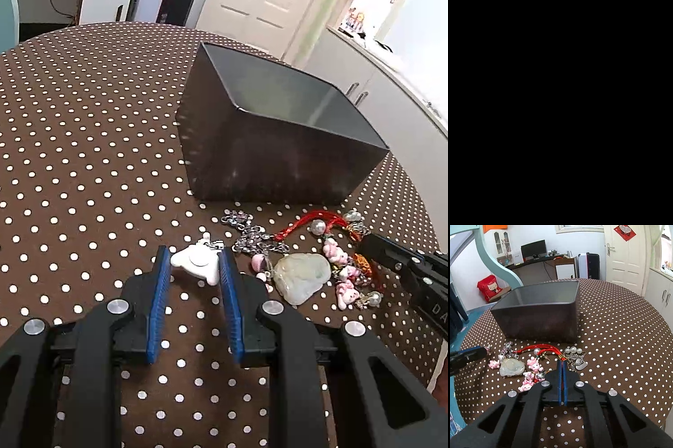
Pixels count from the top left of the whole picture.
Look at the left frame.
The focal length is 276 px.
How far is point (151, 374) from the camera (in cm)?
9.8
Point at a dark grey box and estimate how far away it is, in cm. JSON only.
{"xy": [280, 140], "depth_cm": 14.4}
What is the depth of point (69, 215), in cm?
13.7
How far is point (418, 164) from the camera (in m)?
0.715
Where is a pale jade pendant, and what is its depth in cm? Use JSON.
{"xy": [300, 276], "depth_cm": 14.6}
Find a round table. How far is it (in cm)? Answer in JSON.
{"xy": [38, 167], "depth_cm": 14.8}
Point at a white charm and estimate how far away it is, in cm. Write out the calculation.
Position in the image: (197, 265)
Endpoints: (187, 246), (207, 283)
Apparent size = √((207 − 187)² + (283 − 246)²) = 42 px
Physical size ≈ 1.9 cm
Depth = focal length × physical size ÷ apparent size = 276 × 1.9 ÷ 42 = 12.5 cm
